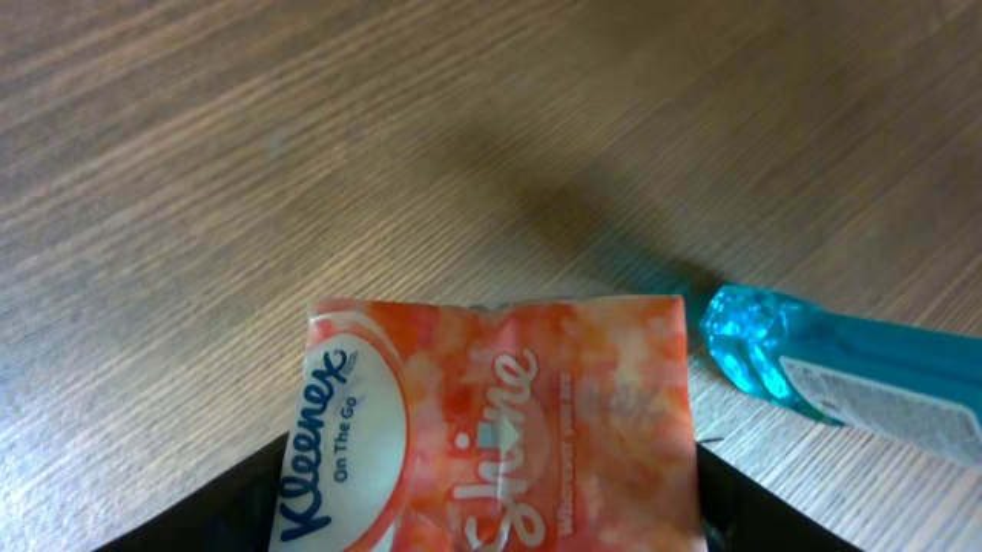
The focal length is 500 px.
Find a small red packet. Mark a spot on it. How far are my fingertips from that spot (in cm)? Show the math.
Where the fingertips would meet: at (485, 457), depth ≈ 9.5 cm
Small red packet: at (493, 428), depth ≈ 7.6 cm
Ahead = object depth - fingertip depth = 7.6 - 9.5 = -1.9 cm
Right of the fingertips ≈ 0.1 cm
Down from the fingertips ≈ -1.1 cm
Distance = √(ahead² + right² + down²) = √((-1.9)² + 0.1² + (-1.1)²) = 2.2 cm
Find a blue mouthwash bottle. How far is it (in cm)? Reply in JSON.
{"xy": [881, 376], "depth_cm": 15.1}
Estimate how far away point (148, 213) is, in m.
0.15
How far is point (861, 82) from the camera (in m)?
0.24
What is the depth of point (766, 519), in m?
0.06
